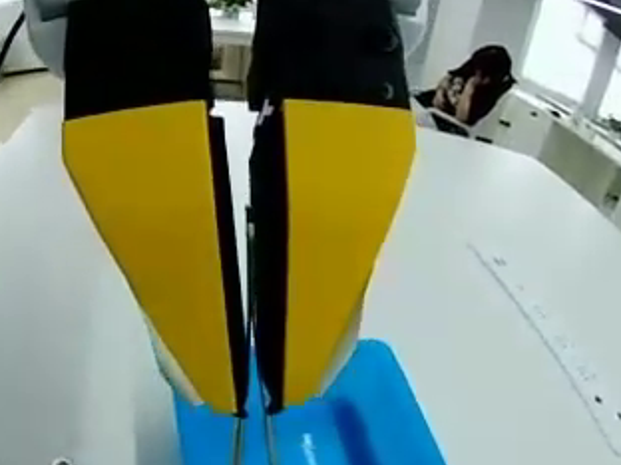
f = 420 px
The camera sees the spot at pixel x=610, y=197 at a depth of 2.607 m.
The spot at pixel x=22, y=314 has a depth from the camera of 0.247 m.
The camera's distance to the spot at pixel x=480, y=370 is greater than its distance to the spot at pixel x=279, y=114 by 0.249 m.
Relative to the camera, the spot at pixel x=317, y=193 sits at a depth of 0.061 m.
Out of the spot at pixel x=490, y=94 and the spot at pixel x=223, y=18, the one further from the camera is the spot at pixel x=223, y=18.
